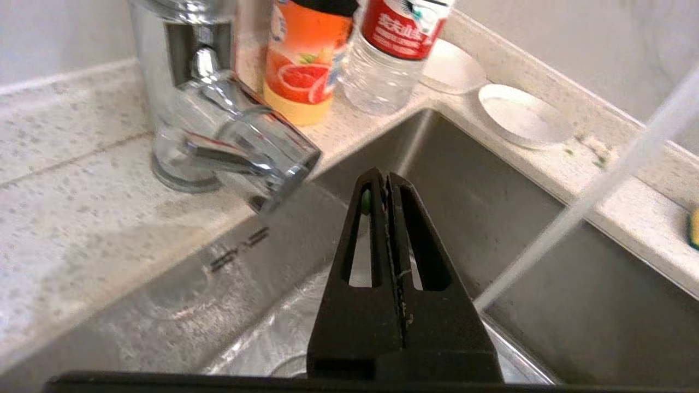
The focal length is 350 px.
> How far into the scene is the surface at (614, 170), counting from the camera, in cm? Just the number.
39.2
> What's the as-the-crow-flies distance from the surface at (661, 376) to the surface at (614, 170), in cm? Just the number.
23.7
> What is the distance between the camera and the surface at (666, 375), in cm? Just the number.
38.5
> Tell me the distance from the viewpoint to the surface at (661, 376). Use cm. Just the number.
39.0
